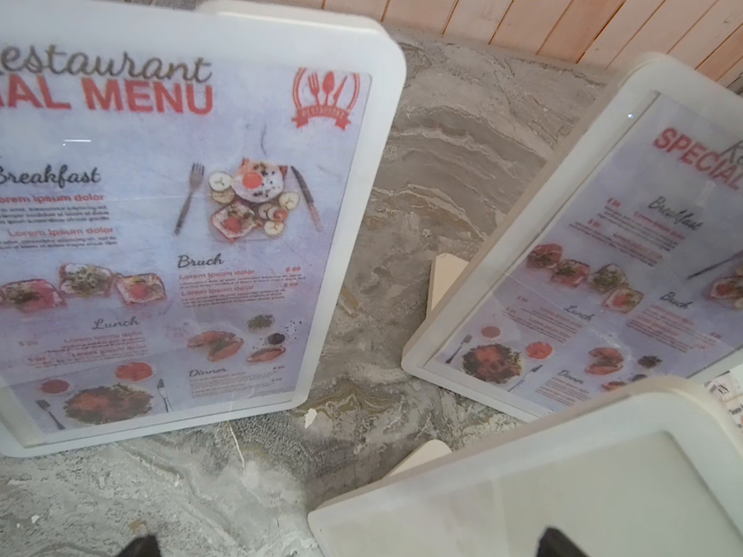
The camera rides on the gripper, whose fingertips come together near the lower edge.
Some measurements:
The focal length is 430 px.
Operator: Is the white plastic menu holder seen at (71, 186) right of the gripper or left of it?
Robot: Left
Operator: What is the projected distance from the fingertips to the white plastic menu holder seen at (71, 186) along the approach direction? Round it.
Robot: 0.07 meters
